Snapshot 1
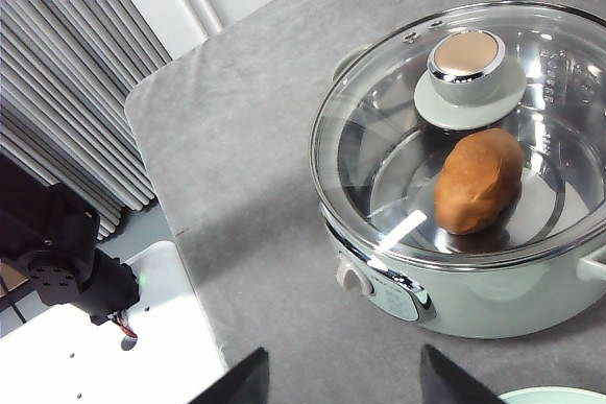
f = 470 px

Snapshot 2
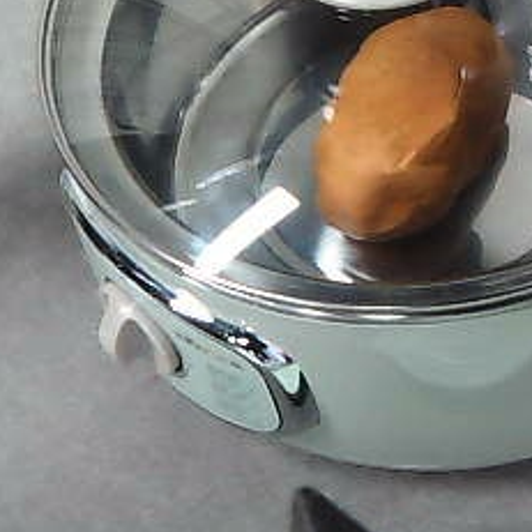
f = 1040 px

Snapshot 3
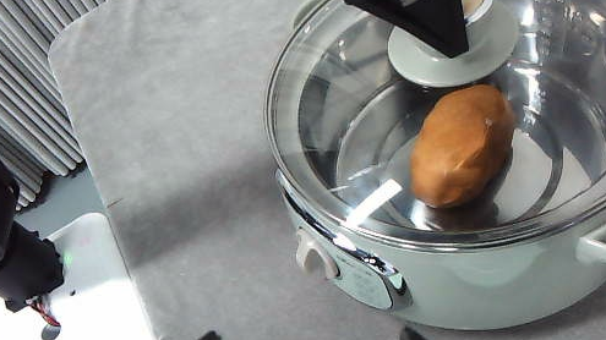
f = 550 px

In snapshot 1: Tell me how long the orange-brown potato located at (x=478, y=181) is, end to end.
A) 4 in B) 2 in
A) 4 in
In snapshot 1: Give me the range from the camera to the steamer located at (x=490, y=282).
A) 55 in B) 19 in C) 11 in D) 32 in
C) 11 in
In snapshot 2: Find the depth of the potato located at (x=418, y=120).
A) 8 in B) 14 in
B) 14 in
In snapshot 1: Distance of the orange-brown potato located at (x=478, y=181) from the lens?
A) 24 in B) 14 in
B) 14 in
